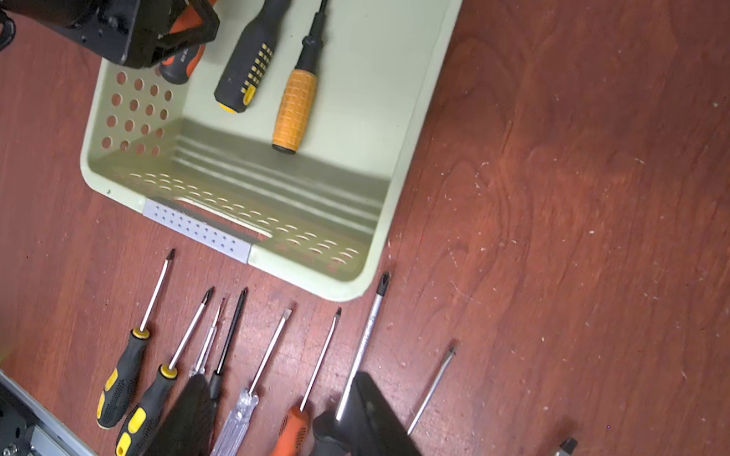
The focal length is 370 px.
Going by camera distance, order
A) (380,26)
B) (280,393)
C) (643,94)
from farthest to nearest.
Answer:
1. (280,393)
2. (380,26)
3. (643,94)

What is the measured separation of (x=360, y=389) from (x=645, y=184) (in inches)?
8.48

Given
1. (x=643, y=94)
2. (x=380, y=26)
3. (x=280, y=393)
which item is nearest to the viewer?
(x=643, y=94)

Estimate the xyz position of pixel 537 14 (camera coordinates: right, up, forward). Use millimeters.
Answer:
(100, 120, 238)

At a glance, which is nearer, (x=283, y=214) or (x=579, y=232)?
(x=579, y=232)

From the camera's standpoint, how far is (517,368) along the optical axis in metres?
0.256

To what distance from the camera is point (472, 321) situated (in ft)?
0.846

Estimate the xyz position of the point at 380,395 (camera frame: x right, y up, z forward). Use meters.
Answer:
(0.002, -0.035, 0.092)

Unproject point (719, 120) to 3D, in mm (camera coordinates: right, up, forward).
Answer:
(177, 54, 229)

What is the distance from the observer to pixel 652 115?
0.765 feet

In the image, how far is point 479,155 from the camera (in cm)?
24.9

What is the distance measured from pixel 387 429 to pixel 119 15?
7.98 inches

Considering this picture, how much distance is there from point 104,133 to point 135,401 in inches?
9.07

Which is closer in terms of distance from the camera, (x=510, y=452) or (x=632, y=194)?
(x=632, y=194)

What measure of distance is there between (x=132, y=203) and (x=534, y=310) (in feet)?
0.822

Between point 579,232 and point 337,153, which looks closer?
point 579,232

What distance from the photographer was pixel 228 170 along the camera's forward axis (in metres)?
0.283

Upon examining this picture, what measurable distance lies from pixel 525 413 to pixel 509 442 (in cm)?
2.0

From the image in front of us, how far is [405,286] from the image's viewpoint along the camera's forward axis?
10.39 inches

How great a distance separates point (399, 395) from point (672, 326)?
5.93 inches

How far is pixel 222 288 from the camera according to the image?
29.4cm

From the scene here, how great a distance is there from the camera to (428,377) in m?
0.266

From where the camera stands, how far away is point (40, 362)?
345 mm
